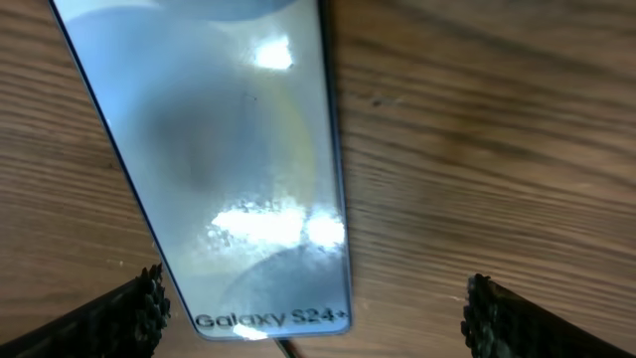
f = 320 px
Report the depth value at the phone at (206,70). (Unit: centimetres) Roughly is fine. around 10 centimeters
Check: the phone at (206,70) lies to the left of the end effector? yes
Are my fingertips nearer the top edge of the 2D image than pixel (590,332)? yes
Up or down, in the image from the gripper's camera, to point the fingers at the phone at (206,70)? up
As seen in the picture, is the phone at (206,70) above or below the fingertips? above
